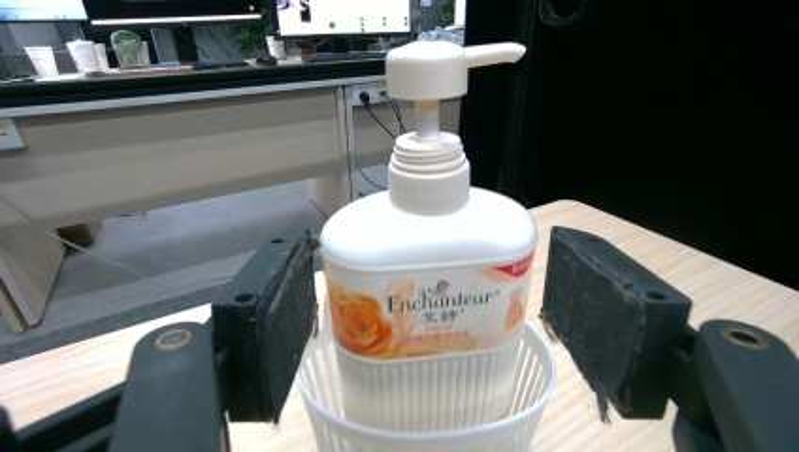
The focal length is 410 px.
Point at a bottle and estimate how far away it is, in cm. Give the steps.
Position in the image: (428, 245)
Endpoints: (321, 236), (536, 236)
Apparent span = 536 - 321 = 215 px
Real span ≈ 9.3 cm
Distance from the camera = focal length × real span / apparent span = 410 × 9.3 / 215 = 17.7 cm
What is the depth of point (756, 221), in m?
0.946
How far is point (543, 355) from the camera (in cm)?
23.2
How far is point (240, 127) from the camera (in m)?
1.499
